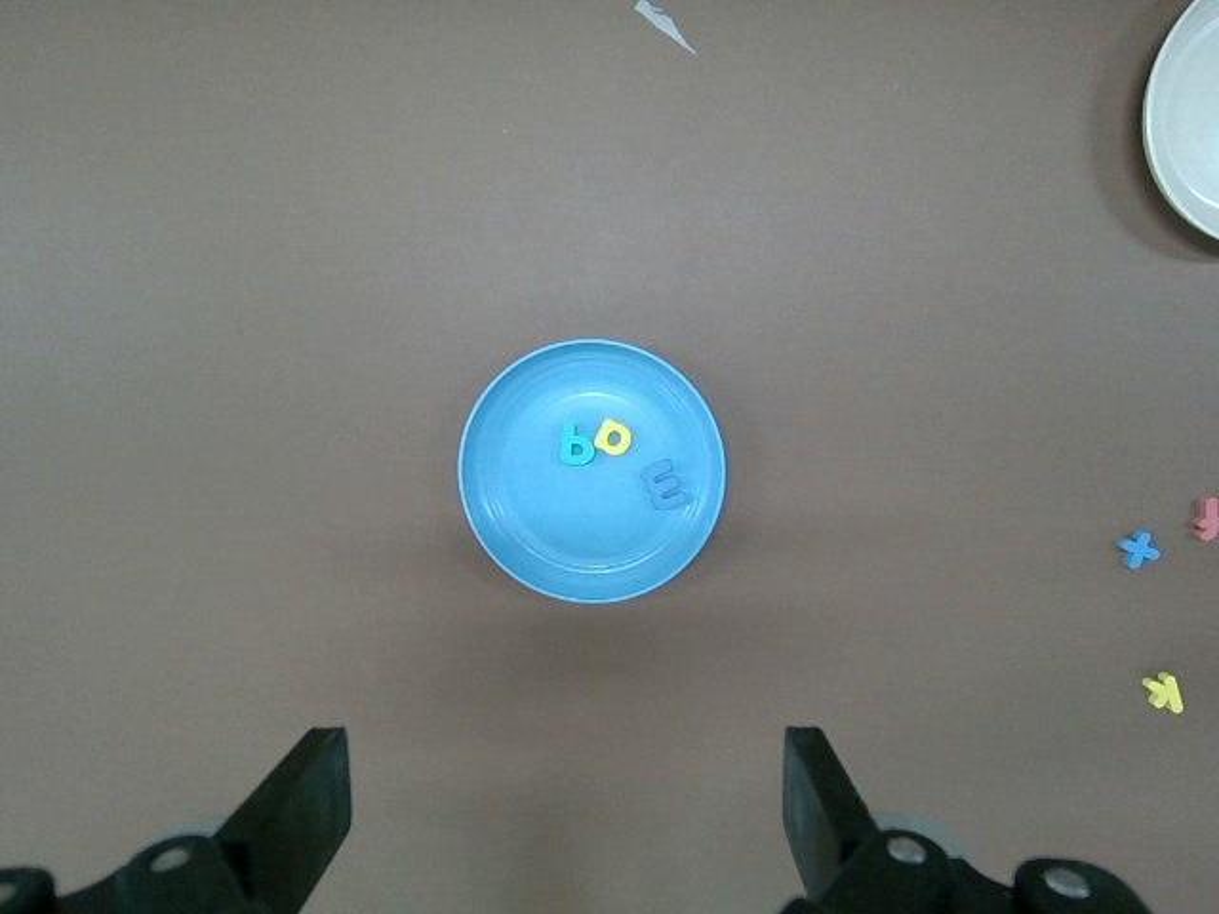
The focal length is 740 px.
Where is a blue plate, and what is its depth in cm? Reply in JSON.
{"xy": [591, 509], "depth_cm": 56.7}
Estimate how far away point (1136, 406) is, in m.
0.56
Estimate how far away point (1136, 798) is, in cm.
59.9
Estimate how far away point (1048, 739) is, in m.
0.59
